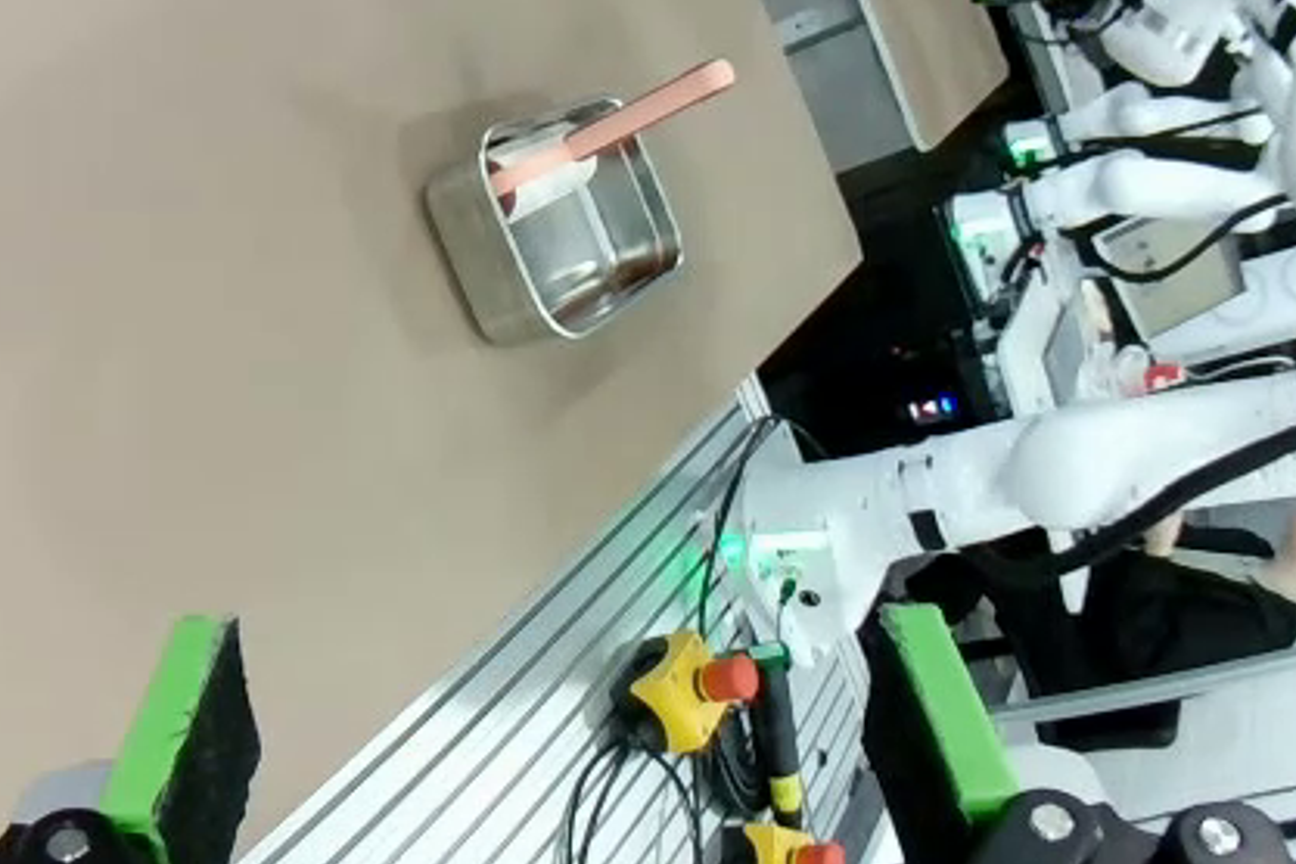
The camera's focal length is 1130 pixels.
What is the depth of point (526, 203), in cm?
66.2
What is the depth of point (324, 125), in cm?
59.2
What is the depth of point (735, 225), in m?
0.96
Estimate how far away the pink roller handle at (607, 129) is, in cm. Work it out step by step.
Real span ≈ 14.9 cm
Opposite edges: (491, 188), (733, 67)
Apparent span = √((733 − 491)² + (188 − 67)²) = 271 px
Depth = focal length × real span ÷ apparent span = 1130 × 14.9 ÷ 271 = 62.1 cm
